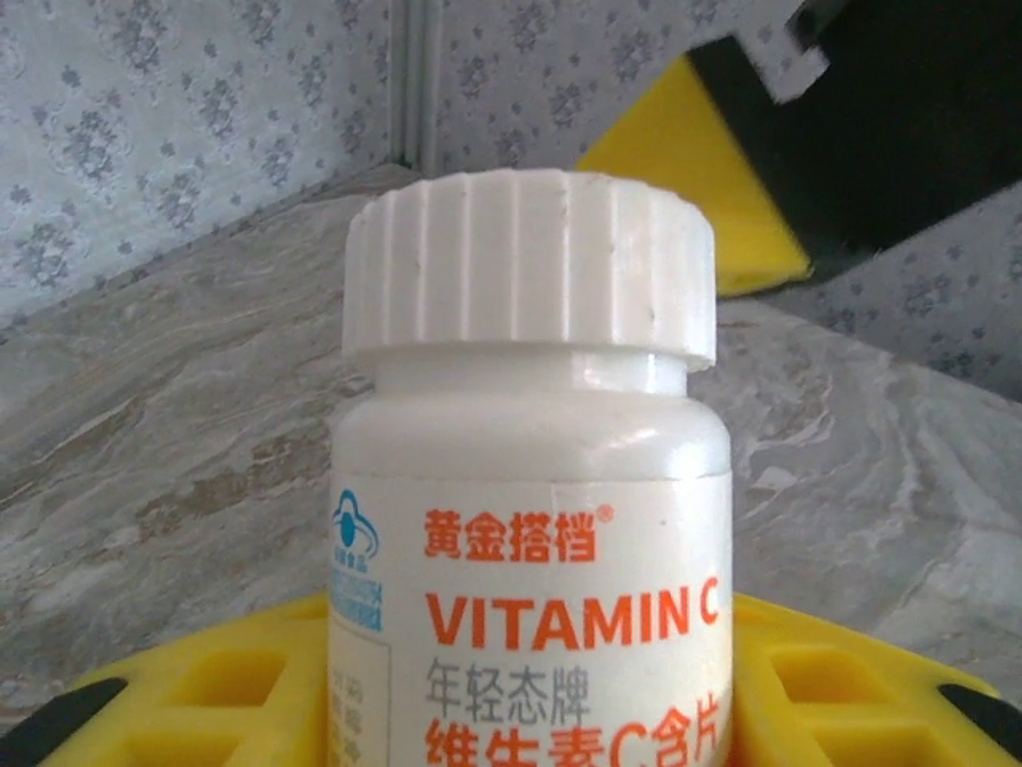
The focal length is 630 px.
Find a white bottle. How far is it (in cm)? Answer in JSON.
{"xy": [527, 480], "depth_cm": 5.0}
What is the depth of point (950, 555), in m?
0.405
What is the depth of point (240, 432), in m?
0.398
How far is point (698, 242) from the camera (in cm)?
6.0
